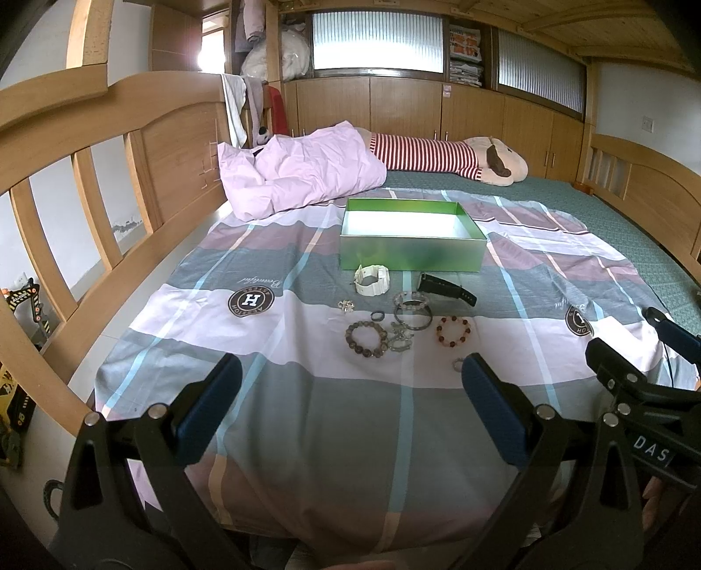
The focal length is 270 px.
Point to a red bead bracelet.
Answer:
(452, 333)

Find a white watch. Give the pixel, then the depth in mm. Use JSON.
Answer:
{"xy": [370, 280], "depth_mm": 467}

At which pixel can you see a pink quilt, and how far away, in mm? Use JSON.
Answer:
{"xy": [302, 169], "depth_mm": 744}

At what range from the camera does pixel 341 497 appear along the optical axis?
0.190 meters

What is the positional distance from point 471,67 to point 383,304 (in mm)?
1685

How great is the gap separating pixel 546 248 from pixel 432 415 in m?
0.566

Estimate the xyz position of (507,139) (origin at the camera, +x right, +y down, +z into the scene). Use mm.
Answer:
(890, -792, 1194)

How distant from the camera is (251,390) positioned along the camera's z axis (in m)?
0.287

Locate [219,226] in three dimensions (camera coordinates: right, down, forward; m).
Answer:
(-0.357, -0.140, 0.663)

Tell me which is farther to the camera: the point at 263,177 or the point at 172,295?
the point at 263,177

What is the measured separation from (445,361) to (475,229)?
293 millimetres

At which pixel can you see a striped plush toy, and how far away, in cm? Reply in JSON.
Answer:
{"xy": [443, 158], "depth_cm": 108.6}

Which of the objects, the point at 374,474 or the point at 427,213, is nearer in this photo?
the point at 374,474

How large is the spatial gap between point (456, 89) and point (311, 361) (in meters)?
1.460

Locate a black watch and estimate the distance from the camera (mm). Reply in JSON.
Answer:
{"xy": [447, 290], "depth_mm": 426}

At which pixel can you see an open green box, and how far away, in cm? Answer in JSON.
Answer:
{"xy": [411, 251], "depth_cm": 46.6}

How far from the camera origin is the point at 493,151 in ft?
3.317

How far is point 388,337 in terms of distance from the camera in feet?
1.196

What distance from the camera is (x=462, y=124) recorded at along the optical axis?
118.7cm

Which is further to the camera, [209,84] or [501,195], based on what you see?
[501,195]

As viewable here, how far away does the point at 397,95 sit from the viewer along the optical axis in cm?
113.3

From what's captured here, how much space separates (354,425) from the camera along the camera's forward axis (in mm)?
258

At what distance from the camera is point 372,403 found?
281 millimetres
